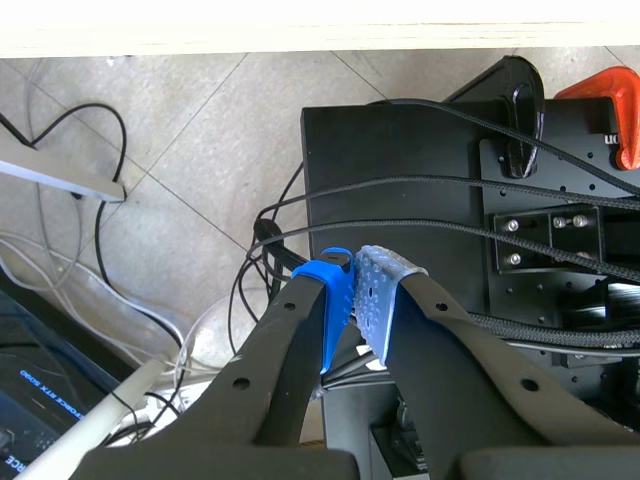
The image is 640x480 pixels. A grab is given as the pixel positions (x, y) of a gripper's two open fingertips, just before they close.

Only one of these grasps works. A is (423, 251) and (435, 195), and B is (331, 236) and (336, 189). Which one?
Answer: A

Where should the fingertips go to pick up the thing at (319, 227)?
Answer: [[388, 237], [389, 206]]

